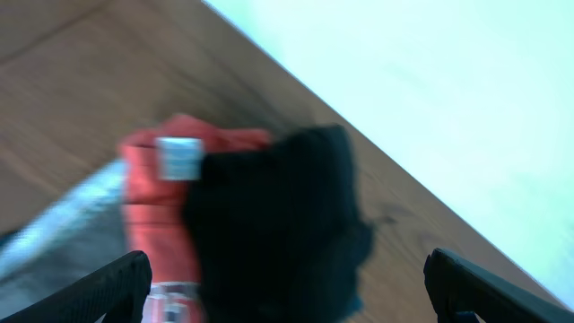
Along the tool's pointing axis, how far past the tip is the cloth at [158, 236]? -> 0.099 meters
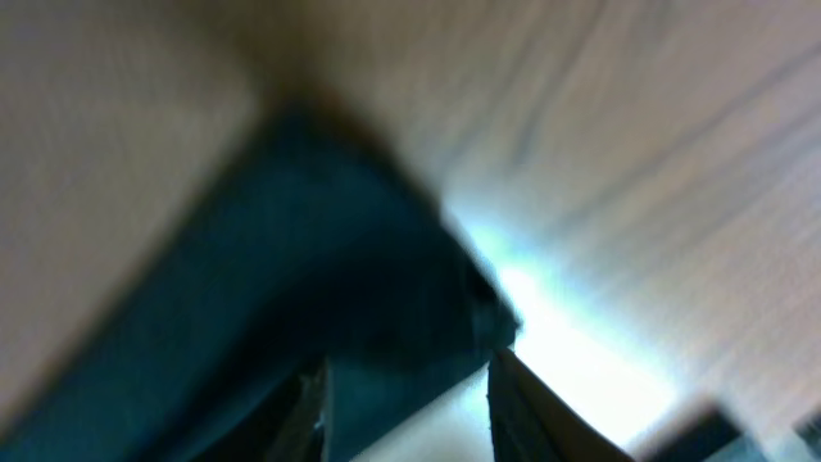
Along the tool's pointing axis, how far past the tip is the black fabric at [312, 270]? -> 0.081 meters
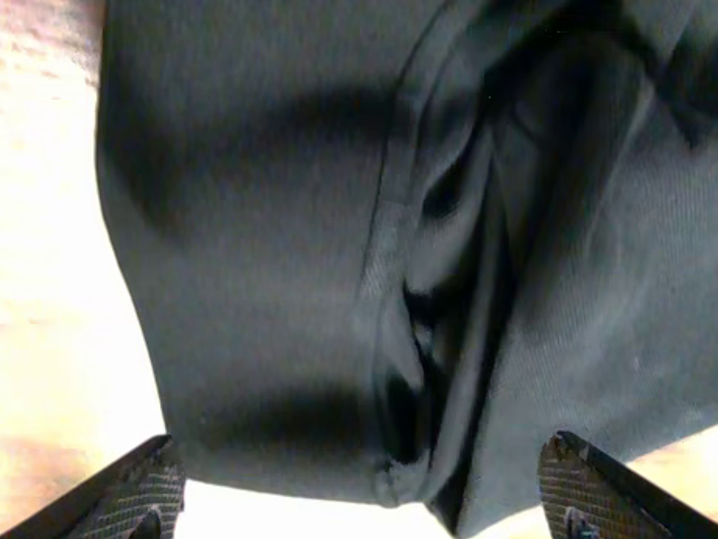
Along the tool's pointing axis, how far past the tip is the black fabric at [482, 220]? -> 0.060 meters
